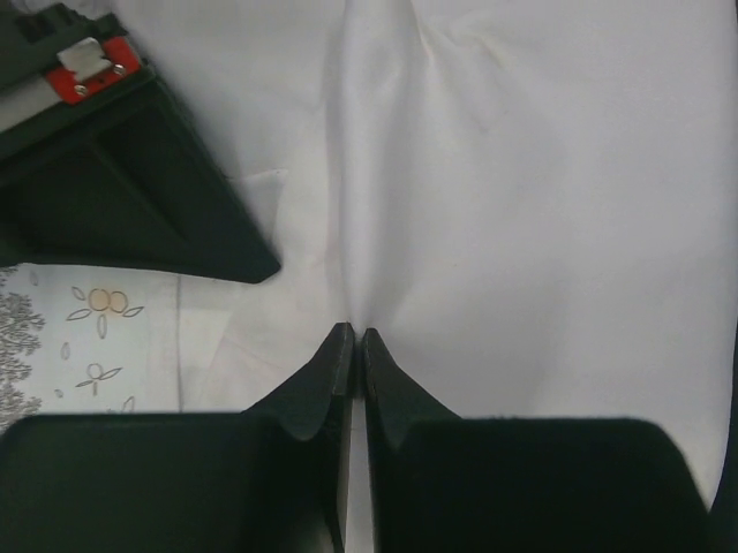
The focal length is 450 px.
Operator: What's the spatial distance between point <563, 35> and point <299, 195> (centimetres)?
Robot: about 12cm
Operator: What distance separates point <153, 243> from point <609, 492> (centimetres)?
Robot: about 15cm
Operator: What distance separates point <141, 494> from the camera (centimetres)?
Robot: about 3cm
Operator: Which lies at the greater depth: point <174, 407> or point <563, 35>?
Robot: point <174, 407>
